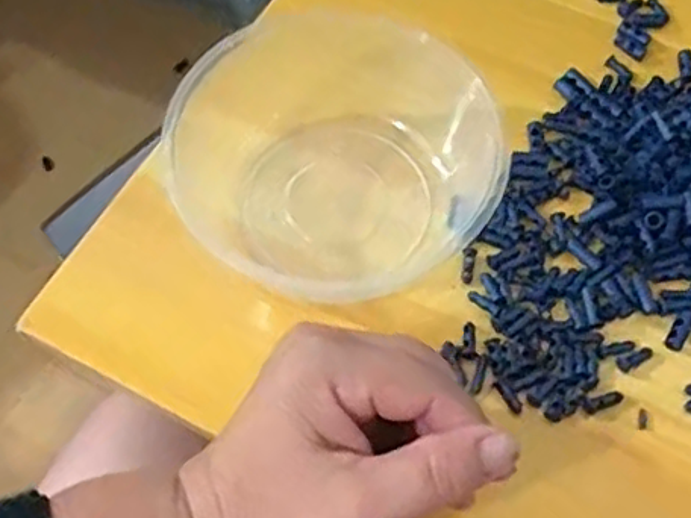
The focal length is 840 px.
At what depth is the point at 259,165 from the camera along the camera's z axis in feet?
1.373

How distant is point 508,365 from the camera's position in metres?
0.366

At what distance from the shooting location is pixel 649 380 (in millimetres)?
365

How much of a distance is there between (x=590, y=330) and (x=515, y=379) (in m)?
0.041

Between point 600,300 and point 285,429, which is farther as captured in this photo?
point 600,300

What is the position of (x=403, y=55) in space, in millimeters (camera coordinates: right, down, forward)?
(29, -100, 414)

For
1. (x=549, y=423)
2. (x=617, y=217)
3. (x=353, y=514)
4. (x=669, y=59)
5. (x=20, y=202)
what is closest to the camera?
(x=353, y=514)

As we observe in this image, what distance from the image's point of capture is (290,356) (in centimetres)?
28.7

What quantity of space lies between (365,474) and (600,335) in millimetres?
152

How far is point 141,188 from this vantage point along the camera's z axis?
0.409 metres

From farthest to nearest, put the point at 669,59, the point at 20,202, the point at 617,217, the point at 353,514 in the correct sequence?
the point at 20,202 > the point at 669,59 > the point at 617,217 > the point at 353,514

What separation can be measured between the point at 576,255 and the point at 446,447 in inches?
6.08

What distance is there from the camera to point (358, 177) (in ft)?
1.355

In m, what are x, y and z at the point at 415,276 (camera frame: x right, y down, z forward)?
(0.032, 0.008, 0.389)

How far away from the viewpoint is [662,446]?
0.354 metres

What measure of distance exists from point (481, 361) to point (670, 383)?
0.269 ft

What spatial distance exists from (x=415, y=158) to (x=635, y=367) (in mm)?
141

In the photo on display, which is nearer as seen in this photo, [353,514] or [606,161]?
[353,514]

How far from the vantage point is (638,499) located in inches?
13.66

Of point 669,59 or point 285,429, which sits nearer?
point 285,429

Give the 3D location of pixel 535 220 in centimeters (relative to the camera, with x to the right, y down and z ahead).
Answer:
(9.0, -1.8, 39.9)

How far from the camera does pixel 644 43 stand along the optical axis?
0.450 metres

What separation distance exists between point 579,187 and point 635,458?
0.425ft
